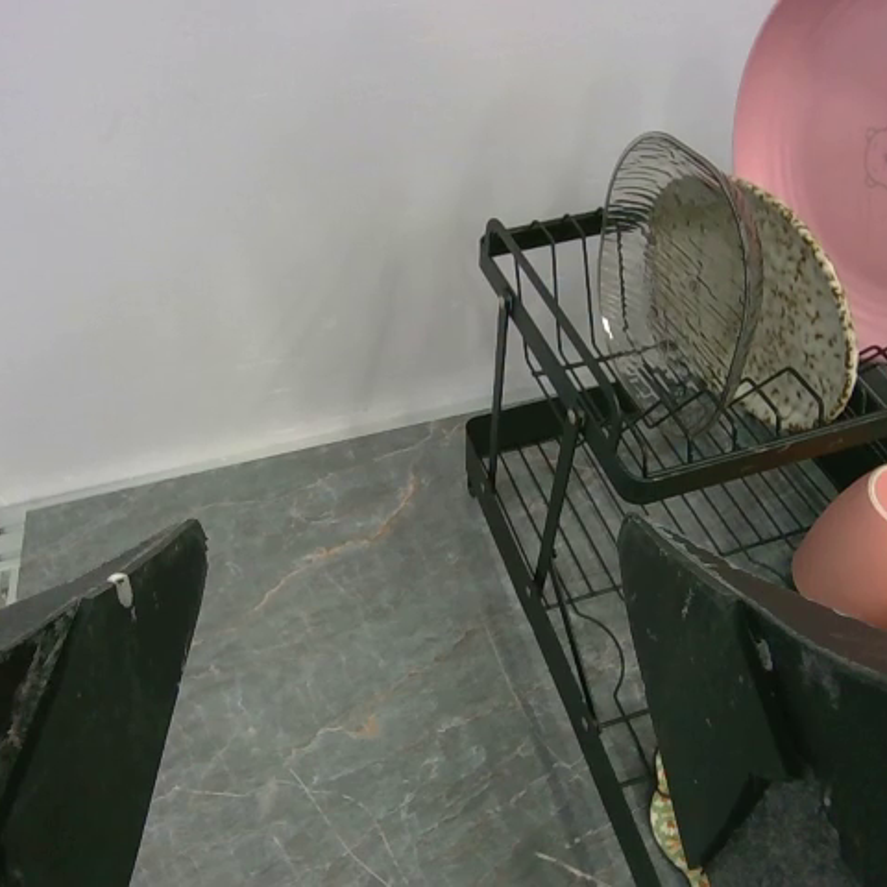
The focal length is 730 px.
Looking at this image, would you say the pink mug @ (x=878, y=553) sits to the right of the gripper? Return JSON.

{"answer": true}

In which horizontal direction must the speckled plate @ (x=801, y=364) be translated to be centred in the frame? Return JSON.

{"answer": "left"}

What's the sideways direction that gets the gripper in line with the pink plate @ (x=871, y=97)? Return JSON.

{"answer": "right"}

